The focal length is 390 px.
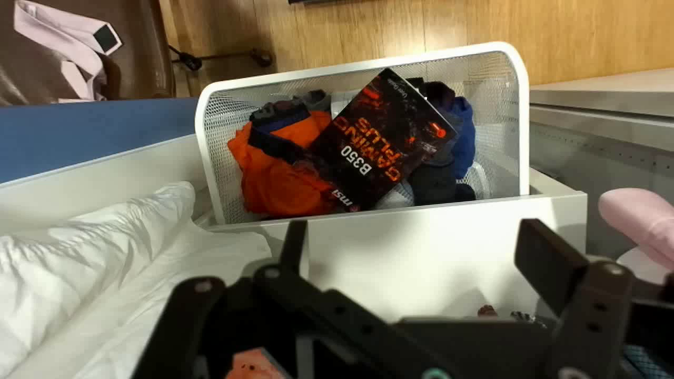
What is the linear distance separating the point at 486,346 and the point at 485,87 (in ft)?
1.848

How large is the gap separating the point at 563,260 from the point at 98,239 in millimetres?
326

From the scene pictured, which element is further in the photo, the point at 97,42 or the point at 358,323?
the point at 97,42

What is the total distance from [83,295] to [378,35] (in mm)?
1167

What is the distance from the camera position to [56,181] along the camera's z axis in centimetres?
35.8

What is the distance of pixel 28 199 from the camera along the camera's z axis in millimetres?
332

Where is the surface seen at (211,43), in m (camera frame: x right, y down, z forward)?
(-0.435, -0.507, 1.326)

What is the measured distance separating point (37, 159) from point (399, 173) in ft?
1.423

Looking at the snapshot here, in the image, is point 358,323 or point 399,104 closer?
point 358,323

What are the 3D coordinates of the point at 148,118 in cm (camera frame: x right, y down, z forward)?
(-24.6, -9.5, 50.2)

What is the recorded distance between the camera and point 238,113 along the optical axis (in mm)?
593

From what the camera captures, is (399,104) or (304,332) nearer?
(304,332)

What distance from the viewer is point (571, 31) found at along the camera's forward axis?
3.891 feet

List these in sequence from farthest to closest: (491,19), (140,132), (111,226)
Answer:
(491,19), (140,132), (111,226)

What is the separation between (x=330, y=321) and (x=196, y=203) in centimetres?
52.9

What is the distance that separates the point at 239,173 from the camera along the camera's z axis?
608 mm

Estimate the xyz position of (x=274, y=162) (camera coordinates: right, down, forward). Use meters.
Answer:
(-0.097, -0.044, 0.586)

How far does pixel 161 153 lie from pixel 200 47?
968mm

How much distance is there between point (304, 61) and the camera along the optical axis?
129.5cm

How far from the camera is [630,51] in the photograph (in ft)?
3.888

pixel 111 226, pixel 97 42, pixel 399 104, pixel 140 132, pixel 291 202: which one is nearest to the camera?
pixel 111 226

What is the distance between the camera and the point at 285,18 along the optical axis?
1267 millimetres

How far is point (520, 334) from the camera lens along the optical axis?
3.62 inches
